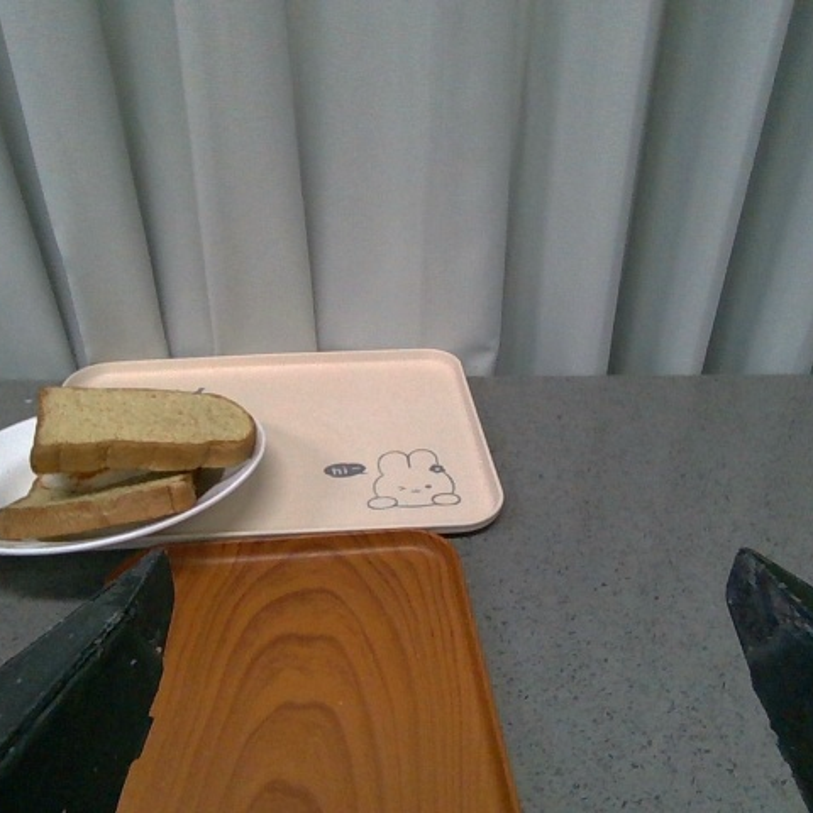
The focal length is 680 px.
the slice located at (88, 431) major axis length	14 centimeters
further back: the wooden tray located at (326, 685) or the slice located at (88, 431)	the slice
